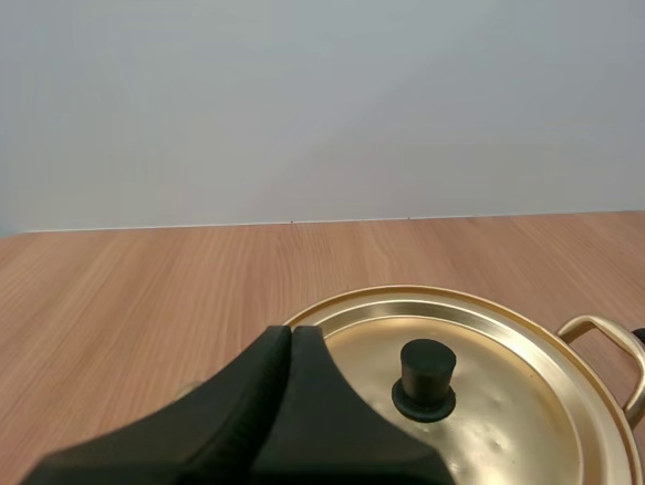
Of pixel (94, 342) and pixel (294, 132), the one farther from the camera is pixel (294, 132).
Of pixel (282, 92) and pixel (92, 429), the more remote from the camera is pixel (282, 92).
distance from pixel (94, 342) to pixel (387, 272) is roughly 10.0 in
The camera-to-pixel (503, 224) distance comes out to 19.4 in.
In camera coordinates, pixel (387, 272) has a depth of 16.2 in.
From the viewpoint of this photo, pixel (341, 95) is 17.0 in away.
